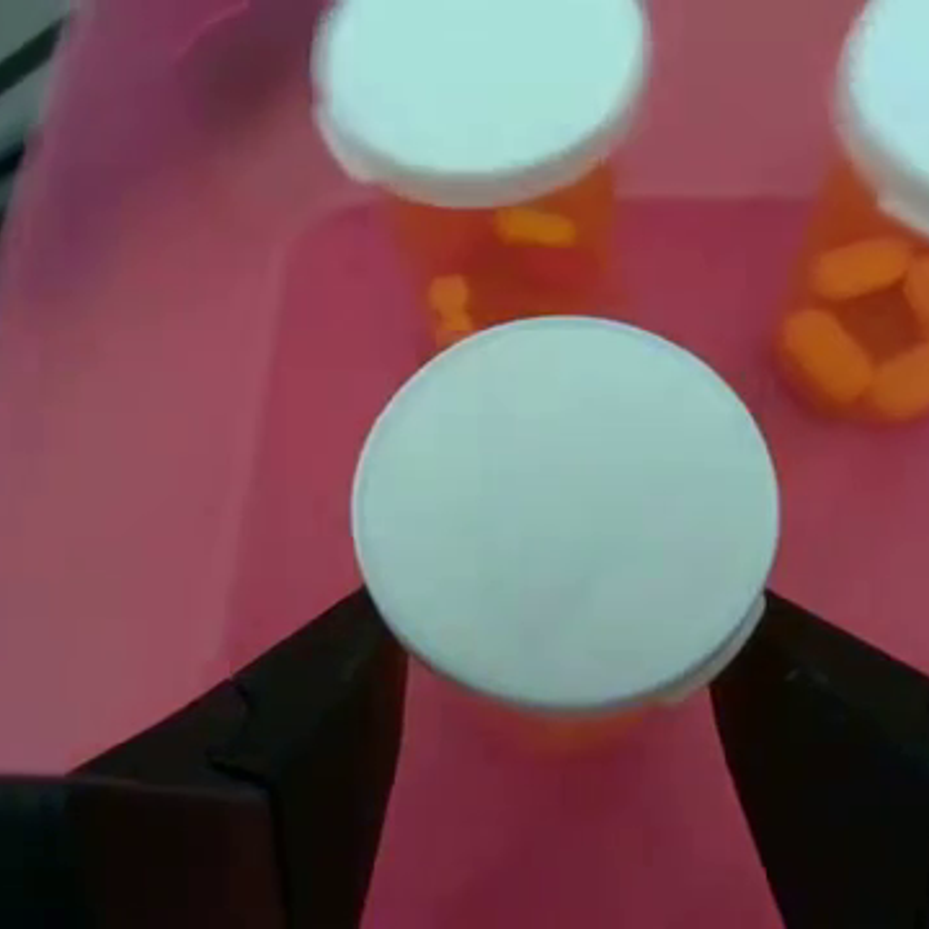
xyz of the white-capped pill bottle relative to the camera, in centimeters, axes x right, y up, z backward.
(0.8, -0.3, -7.6)
